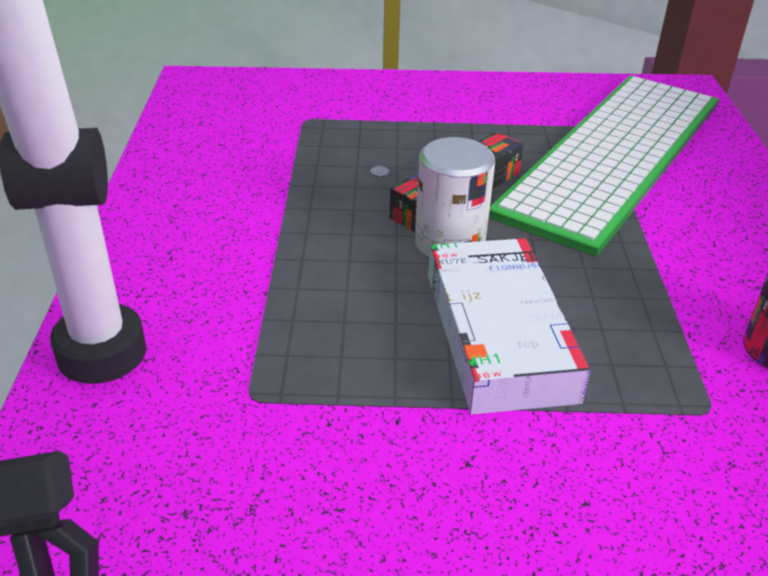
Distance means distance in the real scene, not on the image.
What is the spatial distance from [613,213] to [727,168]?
0.724ft

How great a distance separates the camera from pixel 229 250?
0.882 meters

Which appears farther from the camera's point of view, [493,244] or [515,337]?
[493,244]

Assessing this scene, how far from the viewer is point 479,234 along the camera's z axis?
85.5 centimetres

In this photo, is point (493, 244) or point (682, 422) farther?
point (493, 244)

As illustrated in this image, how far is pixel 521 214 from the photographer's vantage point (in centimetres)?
91.9

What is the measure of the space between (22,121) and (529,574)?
46.5cm

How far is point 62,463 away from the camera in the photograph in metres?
0.389

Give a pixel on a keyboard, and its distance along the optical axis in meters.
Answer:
[604,165], 1.004 meters

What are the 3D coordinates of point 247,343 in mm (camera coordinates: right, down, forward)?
(-124, 51, 768)

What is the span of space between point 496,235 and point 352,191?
0.585 ft

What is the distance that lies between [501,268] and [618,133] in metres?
0.373

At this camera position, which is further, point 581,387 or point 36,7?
point 581,387

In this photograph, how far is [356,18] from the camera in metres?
3.639

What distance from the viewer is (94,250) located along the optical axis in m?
0.665

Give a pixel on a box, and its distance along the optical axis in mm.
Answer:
[505, 328], 729 mm

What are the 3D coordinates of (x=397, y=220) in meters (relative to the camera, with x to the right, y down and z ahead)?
(0.015, -0.073, 0.922)

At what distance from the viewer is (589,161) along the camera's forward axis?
3.308 ft

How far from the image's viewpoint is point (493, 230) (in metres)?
0.918
